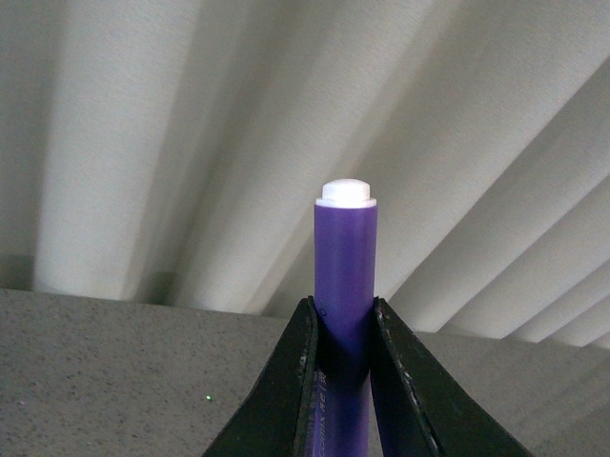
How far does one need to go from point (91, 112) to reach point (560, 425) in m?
0.69

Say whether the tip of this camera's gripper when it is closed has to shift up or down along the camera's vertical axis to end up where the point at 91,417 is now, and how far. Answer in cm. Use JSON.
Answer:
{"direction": "down", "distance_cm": 11.4}

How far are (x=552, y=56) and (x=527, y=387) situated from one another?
0.49 m

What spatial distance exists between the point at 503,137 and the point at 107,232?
0.35m

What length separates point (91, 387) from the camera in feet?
0.97

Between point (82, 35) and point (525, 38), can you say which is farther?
point (525, 38)

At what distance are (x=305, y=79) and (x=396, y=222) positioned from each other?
0.19 meters

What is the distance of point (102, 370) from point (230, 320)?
0.14 m

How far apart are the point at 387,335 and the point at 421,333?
0.52m

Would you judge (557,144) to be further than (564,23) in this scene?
Yes

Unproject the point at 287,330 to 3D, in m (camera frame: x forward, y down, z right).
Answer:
(0.083, 0.021, -0.004)

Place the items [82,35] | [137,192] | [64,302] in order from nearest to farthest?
[82,35]
[137,192]
[64,302]

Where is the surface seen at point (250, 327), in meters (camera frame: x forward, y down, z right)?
(0.419, 0.103, -0.061)

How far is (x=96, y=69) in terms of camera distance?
23.1cm

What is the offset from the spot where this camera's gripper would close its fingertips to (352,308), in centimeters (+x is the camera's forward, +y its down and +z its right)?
(-1.3, -0.4, 0.2)

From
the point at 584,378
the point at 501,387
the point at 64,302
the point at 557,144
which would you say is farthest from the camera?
the point at 584,378

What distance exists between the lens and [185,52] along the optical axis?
0.23 metres

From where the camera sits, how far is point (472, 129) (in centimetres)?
34.0

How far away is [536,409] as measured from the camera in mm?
547

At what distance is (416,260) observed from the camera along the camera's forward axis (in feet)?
1.39

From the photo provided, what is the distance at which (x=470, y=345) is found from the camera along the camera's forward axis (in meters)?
0.60

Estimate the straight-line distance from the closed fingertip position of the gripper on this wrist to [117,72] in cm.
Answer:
21.5

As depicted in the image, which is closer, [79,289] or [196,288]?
[79,289]

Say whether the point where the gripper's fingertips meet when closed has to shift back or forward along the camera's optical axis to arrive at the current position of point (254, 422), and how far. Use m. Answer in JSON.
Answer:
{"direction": "back", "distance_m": 0.042}

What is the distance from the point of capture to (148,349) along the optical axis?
34.3cm

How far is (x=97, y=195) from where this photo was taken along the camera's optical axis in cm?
28.4

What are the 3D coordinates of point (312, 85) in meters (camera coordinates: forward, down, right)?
(0.280, -0.110, 0.005)
